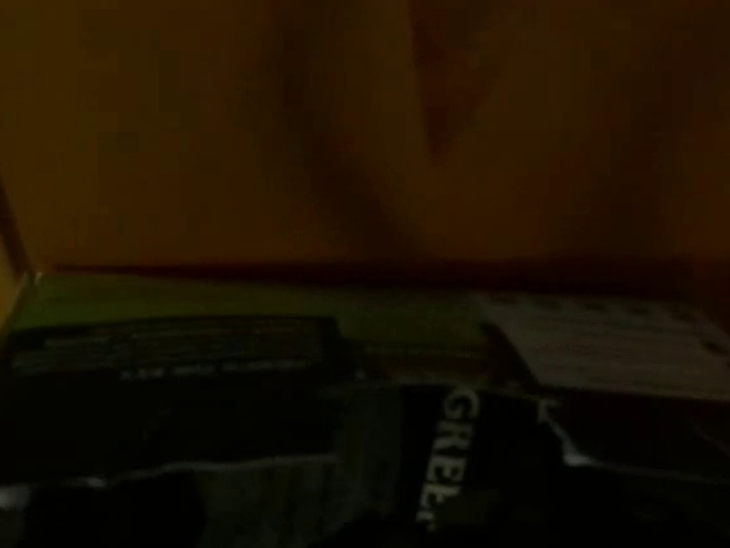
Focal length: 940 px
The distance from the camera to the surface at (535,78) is 17.9 cm.
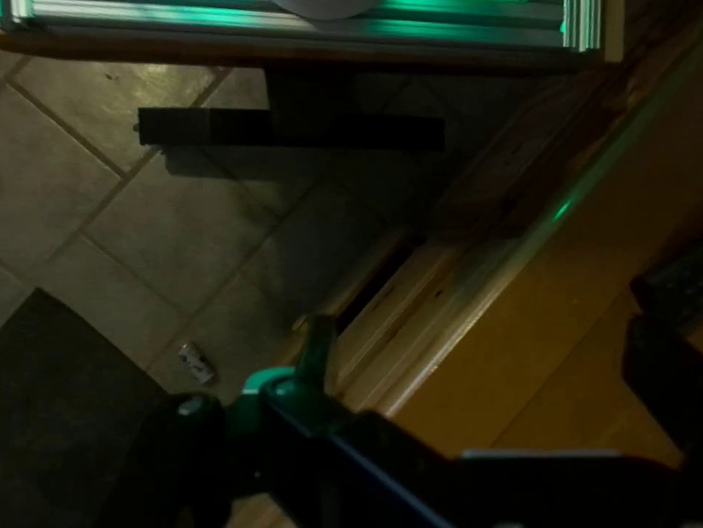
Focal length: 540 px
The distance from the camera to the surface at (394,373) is 48.7 cm.
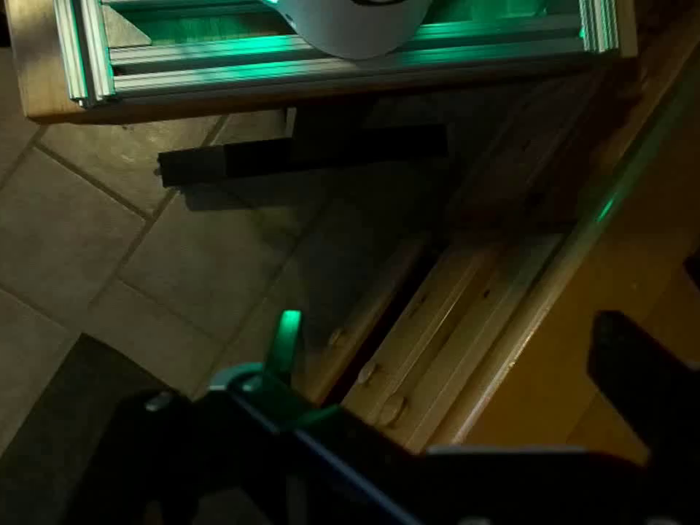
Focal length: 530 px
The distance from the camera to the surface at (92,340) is 125.4 cm.
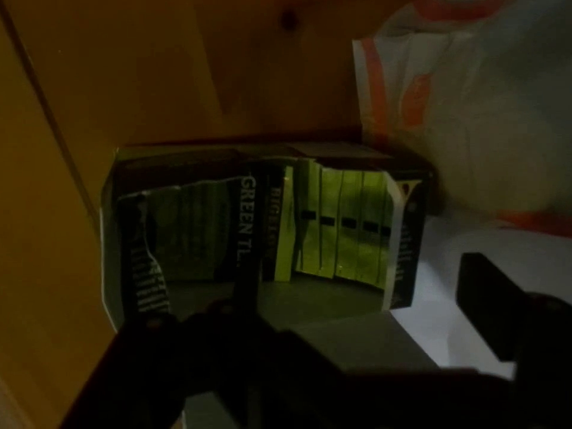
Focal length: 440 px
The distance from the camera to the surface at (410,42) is 21.2 cm.
